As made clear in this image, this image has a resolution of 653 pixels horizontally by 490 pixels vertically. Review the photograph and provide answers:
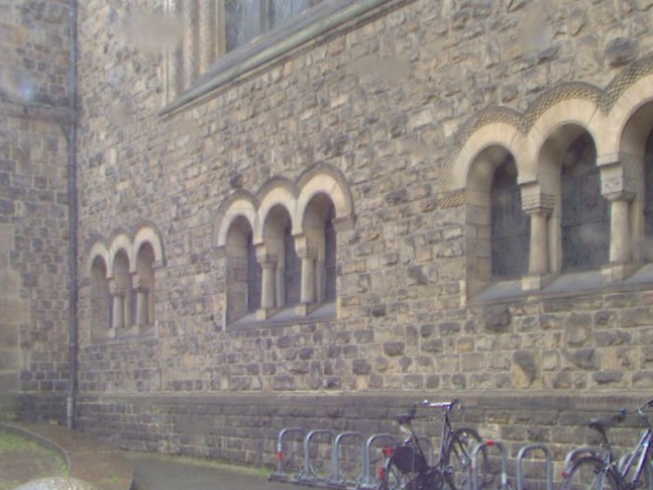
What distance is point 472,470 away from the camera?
10.4 m

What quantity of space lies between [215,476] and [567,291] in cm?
581

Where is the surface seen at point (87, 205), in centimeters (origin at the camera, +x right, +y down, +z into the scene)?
(-486, -75, 2025)

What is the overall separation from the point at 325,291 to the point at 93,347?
7256mm

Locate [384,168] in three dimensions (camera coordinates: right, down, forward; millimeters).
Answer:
(710, -898, 12666)

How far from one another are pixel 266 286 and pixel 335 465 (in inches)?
135

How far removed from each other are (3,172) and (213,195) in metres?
5.93

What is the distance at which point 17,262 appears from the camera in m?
19.8

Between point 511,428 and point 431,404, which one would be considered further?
point 431,404

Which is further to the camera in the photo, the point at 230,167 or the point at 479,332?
the point at 230,167

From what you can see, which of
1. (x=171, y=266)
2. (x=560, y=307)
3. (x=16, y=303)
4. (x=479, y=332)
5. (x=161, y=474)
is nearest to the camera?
(x=560, y=307)

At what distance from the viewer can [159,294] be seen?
17360 mm

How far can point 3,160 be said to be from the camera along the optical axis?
19850 millimetres

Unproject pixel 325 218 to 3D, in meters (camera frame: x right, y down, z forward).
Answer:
(-0.02, -0.34, 14.21)

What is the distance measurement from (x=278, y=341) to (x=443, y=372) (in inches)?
139

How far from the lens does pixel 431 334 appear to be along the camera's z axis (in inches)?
461

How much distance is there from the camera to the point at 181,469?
14469 millimetres

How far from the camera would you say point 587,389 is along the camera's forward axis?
982 centimetres

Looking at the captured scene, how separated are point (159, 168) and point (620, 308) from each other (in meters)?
10.1

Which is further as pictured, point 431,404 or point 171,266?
point 171,266

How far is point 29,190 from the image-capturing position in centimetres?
2013

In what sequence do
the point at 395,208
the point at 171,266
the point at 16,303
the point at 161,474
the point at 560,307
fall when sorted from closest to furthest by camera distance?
the point at 560,307 → the point at 395,208 → the point at 161,474 → the point at 171,266 → the point at 16,303

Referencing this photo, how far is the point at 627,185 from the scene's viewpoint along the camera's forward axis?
9.85m
